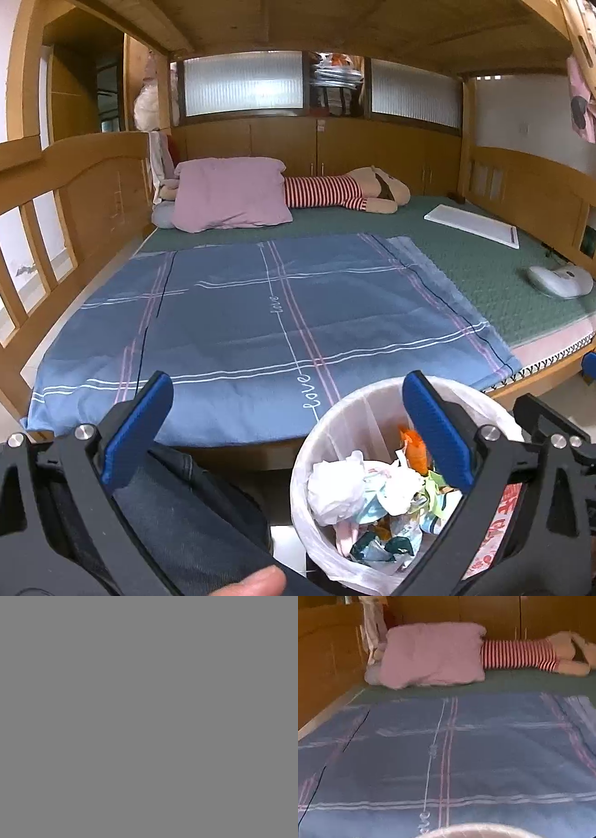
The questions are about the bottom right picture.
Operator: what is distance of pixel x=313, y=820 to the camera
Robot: 18.2 inches
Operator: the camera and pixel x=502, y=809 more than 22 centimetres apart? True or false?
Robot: true
